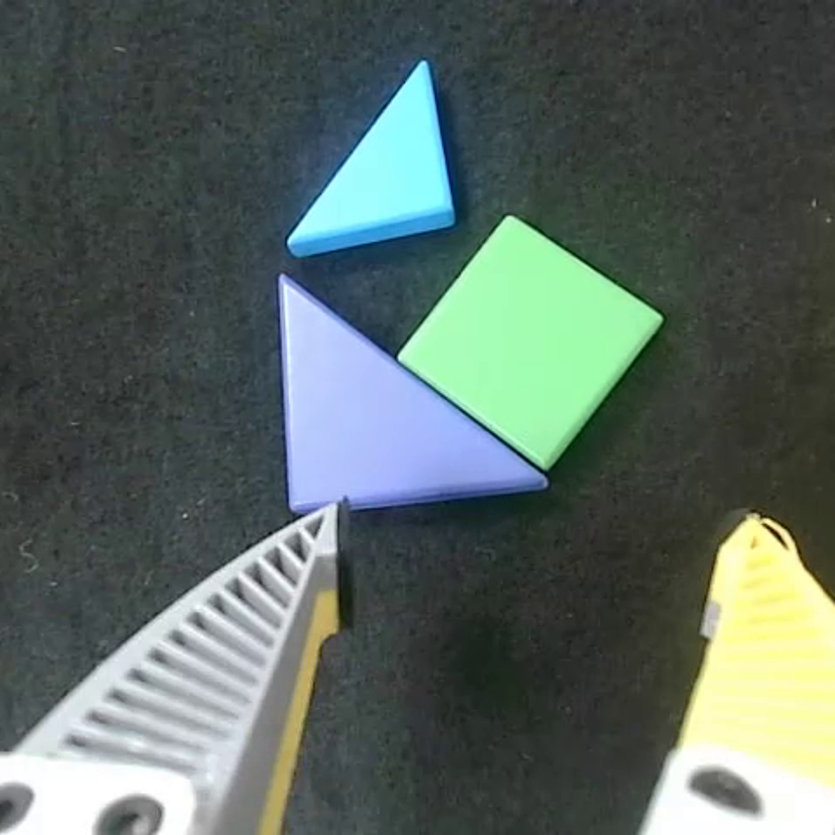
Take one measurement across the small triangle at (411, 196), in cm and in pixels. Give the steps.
Physical size ≈ 2.4 cm
Edge pixels: (352, 152), (450, 225)
Size in pixels = √((450 - 352)² + (225 - 152)²) = 122 px
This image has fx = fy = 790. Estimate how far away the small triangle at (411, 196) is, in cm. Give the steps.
Depth = focal length · physical size / size in pixels = 790 · 2.4 / 122 = 15.5 cm
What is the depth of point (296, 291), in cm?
15.1
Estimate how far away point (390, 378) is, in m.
0.143
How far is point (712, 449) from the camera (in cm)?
14.1
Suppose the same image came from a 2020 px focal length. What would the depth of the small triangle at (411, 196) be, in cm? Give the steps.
Depth = focal length · physical size / size in pixels = 2020 · 2.4 / 122 = 39.7 cm
